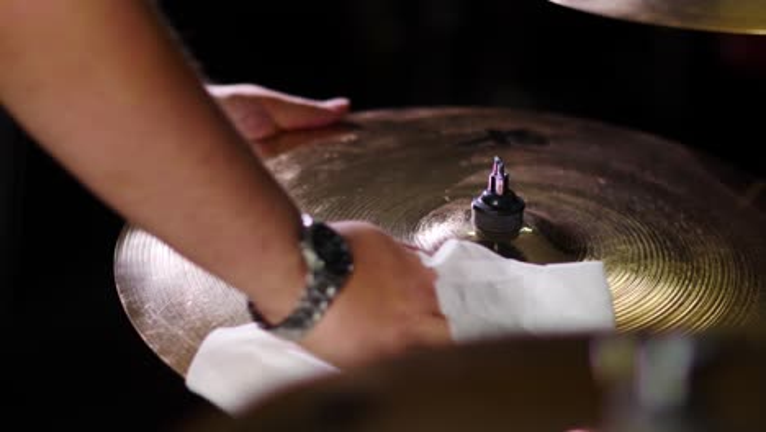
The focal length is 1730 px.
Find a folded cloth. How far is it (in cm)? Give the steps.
Pixel: (462, 300)
Edge pixels: (187, 378), (603, 277)
Size in pixels = √((603 - 187)² + (378 - 277)²) = 428 px
True size ≈ 29.0 cm
Depth = focal length · true size / size in pixels = 1730 · 29.0 / 428 = 117.2 cm
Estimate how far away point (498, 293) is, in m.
1.19
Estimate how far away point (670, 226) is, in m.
1.33
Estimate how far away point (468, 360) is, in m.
0.84
